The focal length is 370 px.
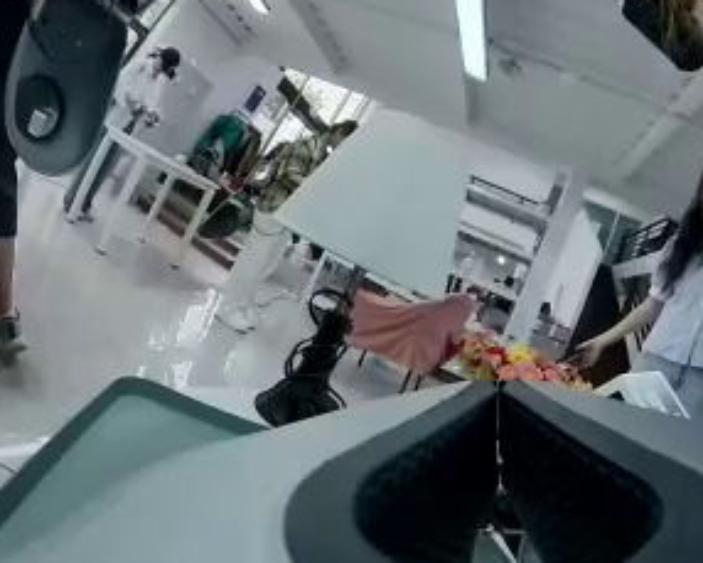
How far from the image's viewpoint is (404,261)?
1.203 ft

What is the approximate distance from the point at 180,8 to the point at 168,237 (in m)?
2.807

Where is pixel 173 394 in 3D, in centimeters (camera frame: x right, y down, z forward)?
(-17.0, 10.8, 36.7)

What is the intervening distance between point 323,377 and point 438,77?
404.7 cm

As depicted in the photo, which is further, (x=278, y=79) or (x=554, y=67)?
(x=278, y=79)

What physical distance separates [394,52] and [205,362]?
11.477 ft

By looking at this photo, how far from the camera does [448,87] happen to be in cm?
371.7

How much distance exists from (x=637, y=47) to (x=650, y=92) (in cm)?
51.2

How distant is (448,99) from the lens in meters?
3.985

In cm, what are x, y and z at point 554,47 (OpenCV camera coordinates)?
(147.1, -181.5, 219.1)

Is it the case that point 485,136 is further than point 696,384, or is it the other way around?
point 485,136

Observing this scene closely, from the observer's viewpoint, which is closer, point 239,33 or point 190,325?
point 190,325

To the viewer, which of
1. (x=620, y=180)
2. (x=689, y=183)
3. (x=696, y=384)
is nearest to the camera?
(x=696, y=384)

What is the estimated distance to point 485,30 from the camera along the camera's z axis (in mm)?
2055

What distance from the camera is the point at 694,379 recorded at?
2.617 ft

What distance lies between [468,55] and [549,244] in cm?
211.8

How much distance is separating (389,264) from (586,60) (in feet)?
9.671

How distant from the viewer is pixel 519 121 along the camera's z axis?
3.570m

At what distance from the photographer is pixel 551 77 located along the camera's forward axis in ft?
8.322

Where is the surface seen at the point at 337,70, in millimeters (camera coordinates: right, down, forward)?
(-330, -2754, 4574)

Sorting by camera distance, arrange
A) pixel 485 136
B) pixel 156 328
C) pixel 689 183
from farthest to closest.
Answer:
pixel 485 136
pixel 689 183
pixel 156 328

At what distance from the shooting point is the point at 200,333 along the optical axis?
237.7 cm

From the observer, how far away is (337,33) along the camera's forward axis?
384.9 centimetres
